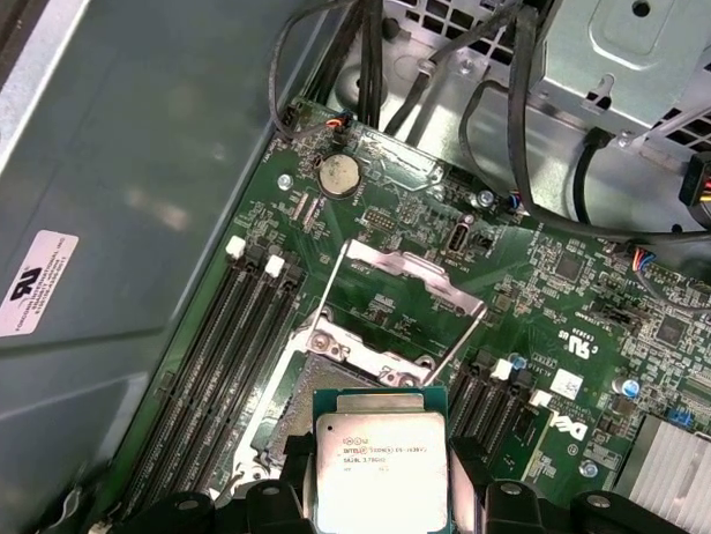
1. From where the camera is, is the spot at pixel x=653, y=132 the more distant one compared to the spot at pixel x=69, y=160? Reply YES or NO.
YES
2. The spot at pixel x=586, y=75 and the spot at pixel x=660, y=421: which is further from the camera?
the spot at pixel x=660, y=421
3. Camera-to-spot at pixel x=498, y=487 range? Report lengths in m.
0.108 m
4. What's the camera's distance to the spot at pixel x=60, y=113? Report lengths in m.
0.100 m
5. Estimate the distance from the camera to the spot at pixel x=132, y=197. Report lengths in m.
0.144 m
6. What is the true 3D distance from the spot at pixel x=660, y=421 to the spot at pixel x=586, y=75? Report lengths in m.
0.164 m
7. Estimate the real-world distance between the spot at pixel x=60, y=113 and the spot at pixel x=498, y=487. Report lengths in m.
0.132 m
